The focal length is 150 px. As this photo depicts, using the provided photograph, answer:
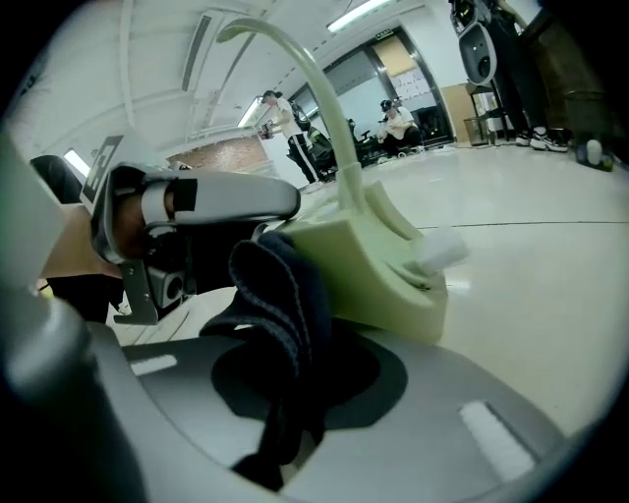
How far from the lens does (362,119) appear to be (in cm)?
262.3

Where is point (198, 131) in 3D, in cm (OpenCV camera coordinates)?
(-303.6, -298.9, 267.2)

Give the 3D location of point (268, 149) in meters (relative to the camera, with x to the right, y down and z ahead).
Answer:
(-1.538, -3.209, 4.337)

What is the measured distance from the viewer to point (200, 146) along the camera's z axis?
305.3 cm

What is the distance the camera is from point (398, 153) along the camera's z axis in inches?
83.08

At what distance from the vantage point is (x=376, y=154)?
2968 mm

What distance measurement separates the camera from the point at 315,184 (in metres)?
1.942

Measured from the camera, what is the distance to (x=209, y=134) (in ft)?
10.162

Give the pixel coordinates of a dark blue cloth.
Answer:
(283, 296)

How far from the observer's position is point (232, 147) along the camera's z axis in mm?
3718

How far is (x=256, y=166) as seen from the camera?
200.9 centimetres
